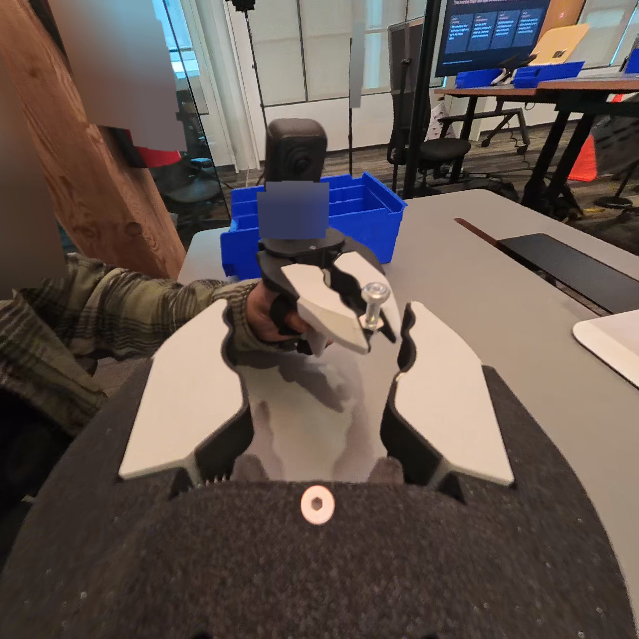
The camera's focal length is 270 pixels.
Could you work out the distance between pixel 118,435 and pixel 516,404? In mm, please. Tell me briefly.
Straight line: 103 millimetres.

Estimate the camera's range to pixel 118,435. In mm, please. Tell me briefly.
64 millimetres, roughly.

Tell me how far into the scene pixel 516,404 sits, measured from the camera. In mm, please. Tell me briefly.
Looks like 74 millimetres.

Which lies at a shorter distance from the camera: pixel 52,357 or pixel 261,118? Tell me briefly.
Pixel 52,357 is nearer.

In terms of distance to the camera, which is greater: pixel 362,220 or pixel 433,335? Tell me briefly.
Pixel 362,220 is farther.

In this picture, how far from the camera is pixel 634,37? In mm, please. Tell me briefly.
About 4421 millimetres.

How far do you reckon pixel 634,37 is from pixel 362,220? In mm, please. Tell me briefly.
Approximately 7912 millimetres.

